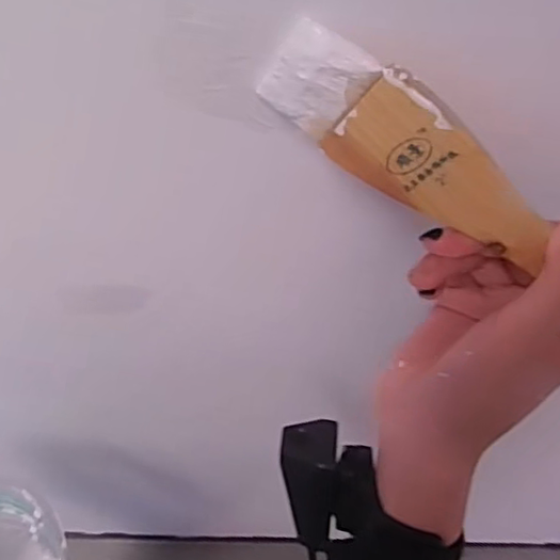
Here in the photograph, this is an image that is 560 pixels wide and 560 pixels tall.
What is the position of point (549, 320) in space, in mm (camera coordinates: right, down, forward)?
(98, 14, 260)

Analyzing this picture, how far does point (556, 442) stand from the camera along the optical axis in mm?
1566

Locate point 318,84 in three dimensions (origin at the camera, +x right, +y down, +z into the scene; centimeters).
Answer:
(1.3, -7.5, 24.3)

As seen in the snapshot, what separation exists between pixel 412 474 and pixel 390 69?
0.582 ft

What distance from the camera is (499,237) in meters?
0.27

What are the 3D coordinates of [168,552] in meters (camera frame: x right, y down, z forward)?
(-0.245, 0.573, 1.335)

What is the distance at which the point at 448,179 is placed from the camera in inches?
10.10

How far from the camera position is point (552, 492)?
1.53m

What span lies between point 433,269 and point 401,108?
69mm

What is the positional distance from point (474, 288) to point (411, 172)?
80 mm

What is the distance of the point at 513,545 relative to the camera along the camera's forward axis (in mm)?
1482

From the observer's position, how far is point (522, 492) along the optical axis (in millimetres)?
1535

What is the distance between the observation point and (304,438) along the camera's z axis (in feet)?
1.12

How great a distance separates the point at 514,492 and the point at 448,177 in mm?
1441

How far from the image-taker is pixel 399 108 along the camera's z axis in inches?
9.47

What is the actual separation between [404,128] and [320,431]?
173 millimetres

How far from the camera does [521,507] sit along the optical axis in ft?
4.97
